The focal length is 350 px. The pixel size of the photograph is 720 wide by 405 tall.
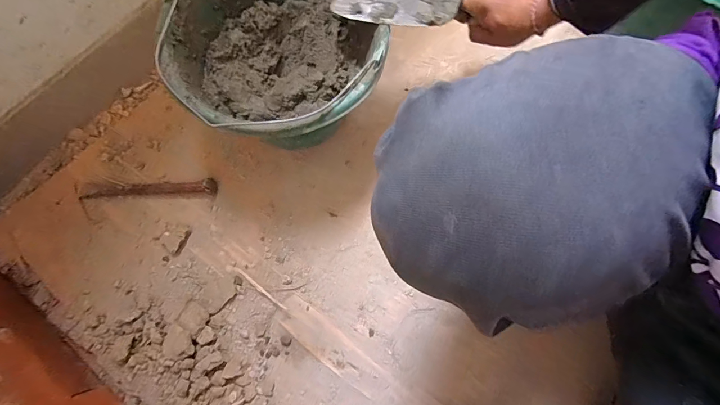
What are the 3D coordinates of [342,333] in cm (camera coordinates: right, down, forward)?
(-2.5, 18.4, 49.8)

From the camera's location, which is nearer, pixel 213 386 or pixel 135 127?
pixel 213 386

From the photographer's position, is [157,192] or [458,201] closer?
[458,201]

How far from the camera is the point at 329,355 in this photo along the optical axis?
1.609ft

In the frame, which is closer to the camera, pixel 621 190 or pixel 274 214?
pixel 621 190

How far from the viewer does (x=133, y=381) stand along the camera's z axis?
1.533 feet

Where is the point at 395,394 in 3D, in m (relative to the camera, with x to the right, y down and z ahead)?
(0.048, 0.260, 0.480)

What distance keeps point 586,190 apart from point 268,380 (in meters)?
0.47

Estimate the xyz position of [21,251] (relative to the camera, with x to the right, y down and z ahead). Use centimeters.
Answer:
(-48.3, 6.9, 50.5)

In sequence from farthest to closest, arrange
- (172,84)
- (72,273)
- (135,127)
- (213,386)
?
(135,127) → (72,273) → (213,386) → (172,84)

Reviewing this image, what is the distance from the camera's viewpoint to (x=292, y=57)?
0.49m

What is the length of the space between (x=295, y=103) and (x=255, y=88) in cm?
5.6

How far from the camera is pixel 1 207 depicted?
51.6 centimetres

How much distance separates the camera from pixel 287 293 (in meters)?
0.51

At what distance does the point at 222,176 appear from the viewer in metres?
0.56

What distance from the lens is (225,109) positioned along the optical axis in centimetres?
45.6

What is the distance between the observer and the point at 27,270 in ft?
1.64

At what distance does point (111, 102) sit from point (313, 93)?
376 mm

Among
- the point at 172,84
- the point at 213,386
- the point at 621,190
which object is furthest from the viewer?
the point at 213,386

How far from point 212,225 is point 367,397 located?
1.085ft

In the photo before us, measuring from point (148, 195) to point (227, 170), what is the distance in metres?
0.12

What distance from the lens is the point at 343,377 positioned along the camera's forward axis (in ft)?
1.59

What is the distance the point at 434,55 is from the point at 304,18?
0.808 feet
